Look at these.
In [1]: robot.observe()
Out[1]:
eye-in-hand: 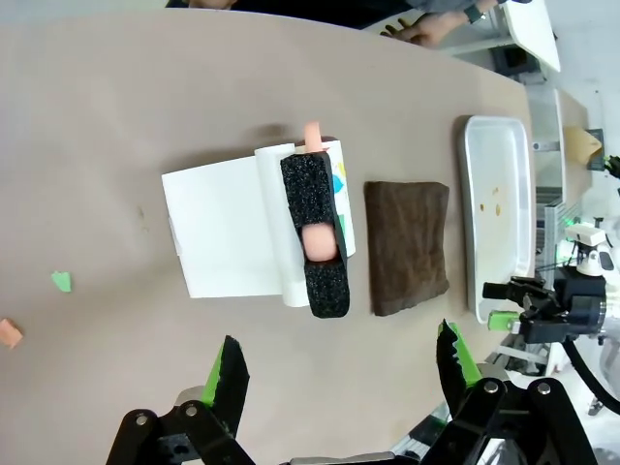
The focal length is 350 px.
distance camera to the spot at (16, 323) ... 7.4 in
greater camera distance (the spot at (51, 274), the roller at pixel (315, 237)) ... the spot at (51, 274)
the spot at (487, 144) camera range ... 22.8 in
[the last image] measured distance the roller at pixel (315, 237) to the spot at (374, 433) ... 16.3 in
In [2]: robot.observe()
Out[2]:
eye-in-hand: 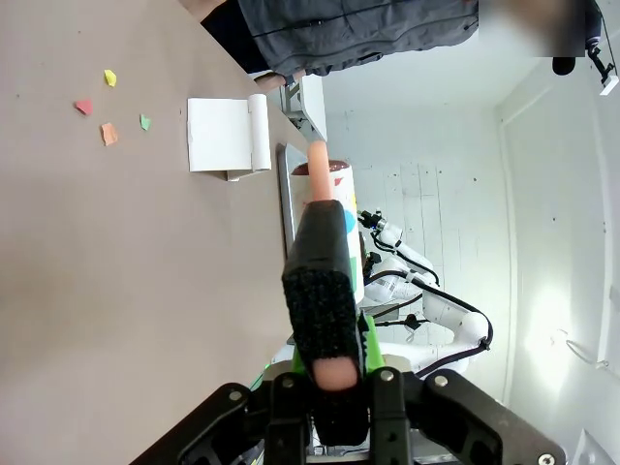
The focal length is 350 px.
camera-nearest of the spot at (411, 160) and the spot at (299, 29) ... the spot at (299, 29)
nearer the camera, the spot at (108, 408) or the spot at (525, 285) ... the spot at (108, 408)
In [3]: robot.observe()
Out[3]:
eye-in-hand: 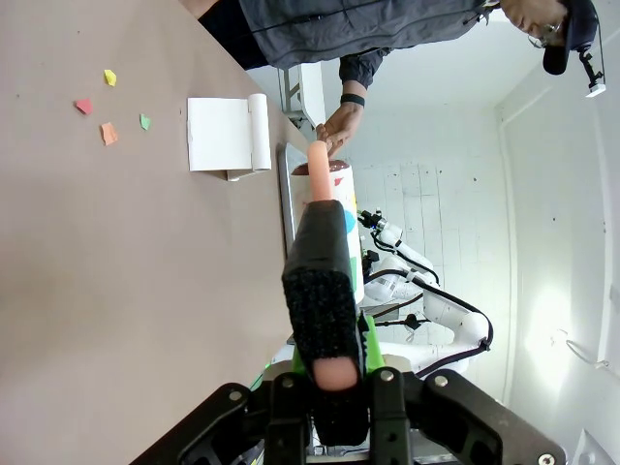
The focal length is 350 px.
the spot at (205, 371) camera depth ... 17.2 in
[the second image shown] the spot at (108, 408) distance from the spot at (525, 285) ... 165.4 in
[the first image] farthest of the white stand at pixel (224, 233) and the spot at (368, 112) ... the spot at (368, 112)
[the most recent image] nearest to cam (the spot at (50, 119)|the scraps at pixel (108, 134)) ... the spot at (50, 119)
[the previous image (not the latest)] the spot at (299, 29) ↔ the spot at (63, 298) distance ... 27.2 in
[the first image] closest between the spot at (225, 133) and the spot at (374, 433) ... the spot at (225, 133)
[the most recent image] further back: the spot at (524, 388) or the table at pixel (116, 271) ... the spot at (524, 388)
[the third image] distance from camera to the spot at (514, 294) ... 151.8 in
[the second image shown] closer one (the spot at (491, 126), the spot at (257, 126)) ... the spot at (257, 126)
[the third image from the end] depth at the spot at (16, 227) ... 7.2 in
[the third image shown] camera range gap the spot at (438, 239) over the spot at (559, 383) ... 61.9 in
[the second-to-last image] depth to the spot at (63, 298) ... 8.7 in
